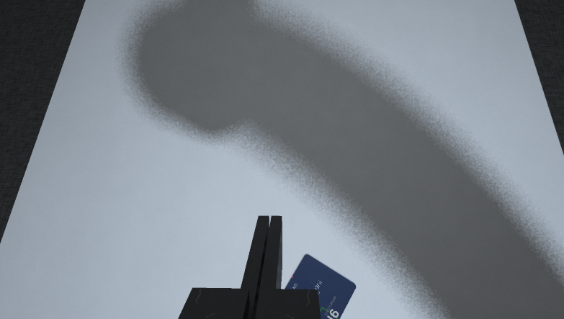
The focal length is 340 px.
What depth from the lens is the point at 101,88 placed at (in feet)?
1.381

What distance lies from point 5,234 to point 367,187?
377 mm

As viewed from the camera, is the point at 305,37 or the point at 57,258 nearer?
the point at 57,258

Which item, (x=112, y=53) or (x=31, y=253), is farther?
(x=112, y=53)

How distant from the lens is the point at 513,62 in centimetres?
38.5

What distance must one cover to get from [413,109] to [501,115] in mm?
91

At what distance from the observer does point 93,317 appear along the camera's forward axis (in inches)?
12.44

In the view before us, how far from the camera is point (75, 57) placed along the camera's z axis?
445 mm

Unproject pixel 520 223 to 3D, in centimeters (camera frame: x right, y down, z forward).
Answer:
(22.3, 6.0, 31.6)

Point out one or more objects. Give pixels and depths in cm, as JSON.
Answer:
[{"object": "card", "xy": [328, 288], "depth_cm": 30.7}]

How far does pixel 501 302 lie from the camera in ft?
0.956

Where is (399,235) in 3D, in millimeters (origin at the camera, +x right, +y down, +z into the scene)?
(111, 72, 321)

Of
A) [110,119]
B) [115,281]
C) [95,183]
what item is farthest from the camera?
[110,119]

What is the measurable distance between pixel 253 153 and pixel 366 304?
0.605 feet

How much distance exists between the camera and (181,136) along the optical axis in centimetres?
38.4

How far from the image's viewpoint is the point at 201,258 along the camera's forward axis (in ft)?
1.078

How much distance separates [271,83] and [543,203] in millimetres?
303

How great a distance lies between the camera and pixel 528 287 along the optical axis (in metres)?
0.294
